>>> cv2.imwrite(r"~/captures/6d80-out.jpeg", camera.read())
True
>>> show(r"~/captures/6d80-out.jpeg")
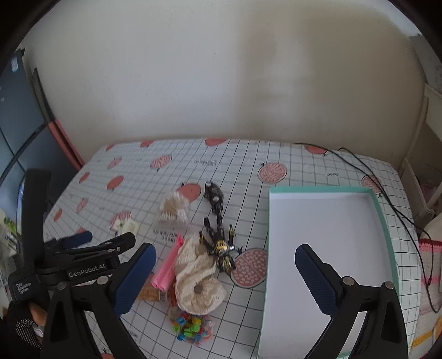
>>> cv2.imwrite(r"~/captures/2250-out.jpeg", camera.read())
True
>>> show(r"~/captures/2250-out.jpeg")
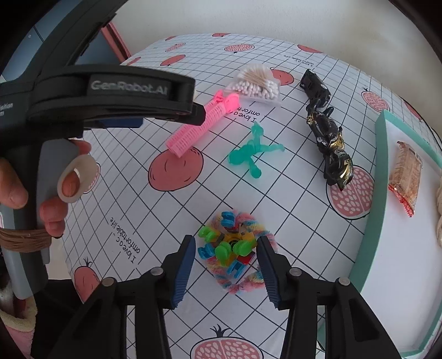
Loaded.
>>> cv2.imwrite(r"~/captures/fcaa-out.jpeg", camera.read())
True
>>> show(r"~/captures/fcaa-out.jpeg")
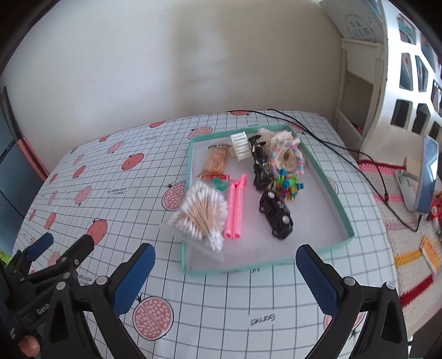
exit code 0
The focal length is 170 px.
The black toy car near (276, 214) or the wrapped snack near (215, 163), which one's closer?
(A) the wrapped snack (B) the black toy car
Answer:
B
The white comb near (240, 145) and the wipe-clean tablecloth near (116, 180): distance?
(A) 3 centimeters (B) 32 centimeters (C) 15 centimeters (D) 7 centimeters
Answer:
B
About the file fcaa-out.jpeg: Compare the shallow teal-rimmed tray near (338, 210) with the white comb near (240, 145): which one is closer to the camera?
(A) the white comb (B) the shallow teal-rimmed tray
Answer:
B
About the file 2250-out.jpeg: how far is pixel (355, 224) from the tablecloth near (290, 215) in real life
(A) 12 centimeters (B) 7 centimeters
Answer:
B
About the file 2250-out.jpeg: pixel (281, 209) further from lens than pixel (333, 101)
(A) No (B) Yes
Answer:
A
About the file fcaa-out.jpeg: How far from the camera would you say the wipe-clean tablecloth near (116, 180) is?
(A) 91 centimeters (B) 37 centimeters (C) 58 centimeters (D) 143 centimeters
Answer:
B
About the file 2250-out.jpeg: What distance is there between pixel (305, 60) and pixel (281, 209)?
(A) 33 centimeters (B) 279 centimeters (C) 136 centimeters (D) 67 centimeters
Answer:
A
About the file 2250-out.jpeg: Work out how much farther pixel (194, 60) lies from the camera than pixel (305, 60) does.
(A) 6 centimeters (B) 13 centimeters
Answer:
A
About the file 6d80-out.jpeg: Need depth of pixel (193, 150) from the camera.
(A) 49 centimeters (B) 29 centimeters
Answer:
A
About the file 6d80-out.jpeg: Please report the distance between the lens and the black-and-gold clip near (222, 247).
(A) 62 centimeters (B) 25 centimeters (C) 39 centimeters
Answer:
B
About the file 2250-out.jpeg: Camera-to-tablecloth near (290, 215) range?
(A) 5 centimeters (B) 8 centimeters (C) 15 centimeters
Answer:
C
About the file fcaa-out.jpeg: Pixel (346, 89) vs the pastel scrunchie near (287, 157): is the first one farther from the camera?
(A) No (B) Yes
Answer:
B
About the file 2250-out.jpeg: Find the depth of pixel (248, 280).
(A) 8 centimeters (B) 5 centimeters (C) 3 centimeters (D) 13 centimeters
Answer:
D
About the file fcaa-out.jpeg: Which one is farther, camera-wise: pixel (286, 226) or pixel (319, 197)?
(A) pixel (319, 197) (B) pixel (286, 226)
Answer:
A
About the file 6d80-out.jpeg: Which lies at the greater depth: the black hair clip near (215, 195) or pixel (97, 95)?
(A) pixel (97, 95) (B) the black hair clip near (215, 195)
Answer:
A
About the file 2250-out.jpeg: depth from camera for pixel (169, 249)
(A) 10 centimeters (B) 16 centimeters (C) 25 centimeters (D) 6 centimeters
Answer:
B
